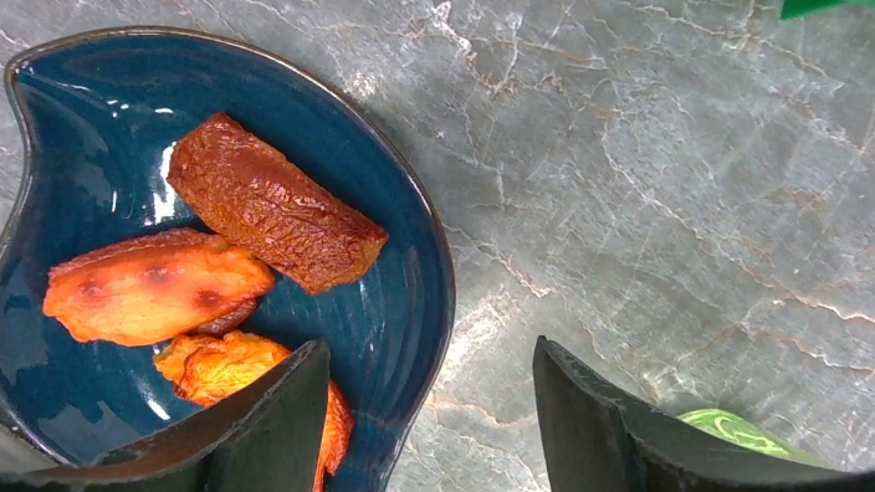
Prompt: If the centre marker had to be moved to sit on the blue plate seen at (x=113, y=90), should the marker go right or left?
Response: left

Prompt: To tow the blue plate seen at (x=113, y=90) closer to the centre of the photo, which side of it should the rope be tied to, left or right?
Response: right

